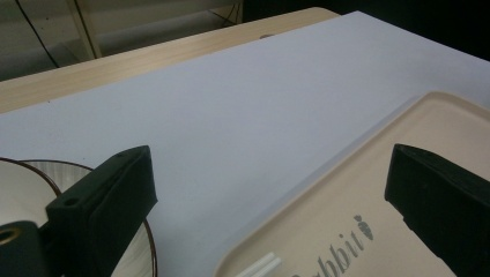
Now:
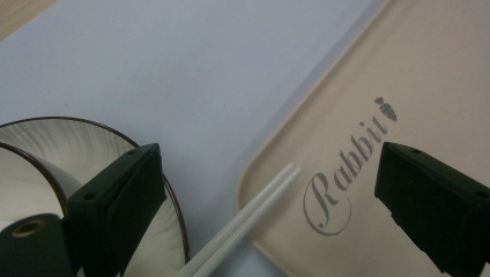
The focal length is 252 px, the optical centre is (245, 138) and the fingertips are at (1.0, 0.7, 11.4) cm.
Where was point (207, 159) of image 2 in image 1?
[193, 237]
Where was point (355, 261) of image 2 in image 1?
out of view
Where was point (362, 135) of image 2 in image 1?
[340, 246]
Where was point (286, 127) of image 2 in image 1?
[271, 223]
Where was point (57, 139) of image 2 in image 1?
[67, 179]
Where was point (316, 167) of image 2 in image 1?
[293, 270]
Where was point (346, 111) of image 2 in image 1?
[327, 221]
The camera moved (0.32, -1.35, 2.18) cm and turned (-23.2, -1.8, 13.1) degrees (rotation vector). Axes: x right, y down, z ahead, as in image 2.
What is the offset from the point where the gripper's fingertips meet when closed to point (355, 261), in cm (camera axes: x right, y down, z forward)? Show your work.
Match in image 1: out of view, so can't triangulate
Depth by eye: about 14.2 cm
Right of the camera = (x - centre x) * depth / focal length = (355 - 245) * 14.2 / 252 = 6.2 cm
Down from the camera = (y - centre y) * depth / focal length = (261 - 138) * 14.2 / 252 = 6.9 cm
Offset = (right, down, depth) - fingertips = (6.2, 6.9, 14.2) - (1.0, 0.7, 11.4) = (5.2, 6.2, 2.8) cm
Between the fingers? no
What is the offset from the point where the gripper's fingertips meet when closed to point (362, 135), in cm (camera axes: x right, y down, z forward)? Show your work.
Match in image 1: (340, 246)
Lens distortion: small, but there's too little parallax to triangulate reliably
Depth by eye: about 16.8 cm
Right of the camera = (x - centre x) * depth / focal length = (362 - 245) * 16.8 / 252 = 7.8 cm
Down from the camera = (y - centre y) * depth / focal length = (135 - 138) * 16.8 / 252 = -0.2 cm
Offset = (right, down, depth) - fingertips = (7.8, -0.2, 16.8) - (1.0, 0.7, 11.4) = (6.8, -0.9, 5.4) cm
Between the fingers? no
